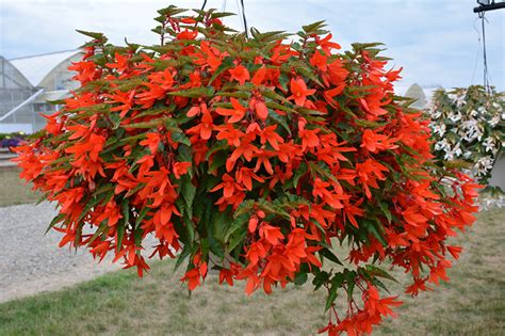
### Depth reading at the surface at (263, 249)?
Close to 1.27 meters.

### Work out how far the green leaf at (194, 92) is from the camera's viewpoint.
Around 1.28 meters.

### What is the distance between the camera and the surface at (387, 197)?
1.32 meters from the camera.

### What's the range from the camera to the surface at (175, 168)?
Its depth is about 1.27 meters.

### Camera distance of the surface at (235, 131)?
It's 1.27 meters away.

